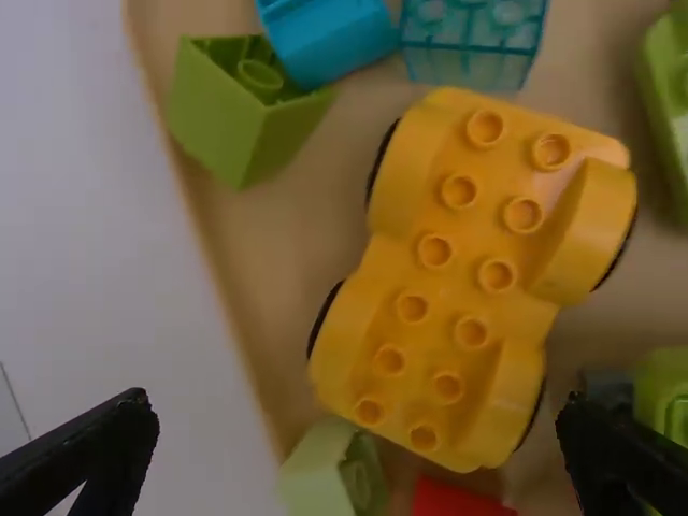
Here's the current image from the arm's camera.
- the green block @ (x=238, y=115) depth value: 4.5 in
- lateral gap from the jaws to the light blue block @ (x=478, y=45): Right by 1.2 in
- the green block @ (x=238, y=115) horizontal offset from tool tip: Left by 1.3 in
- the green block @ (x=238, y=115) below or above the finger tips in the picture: Above
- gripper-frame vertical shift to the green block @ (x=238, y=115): Up by 2.3 in
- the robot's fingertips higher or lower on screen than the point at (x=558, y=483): Higher
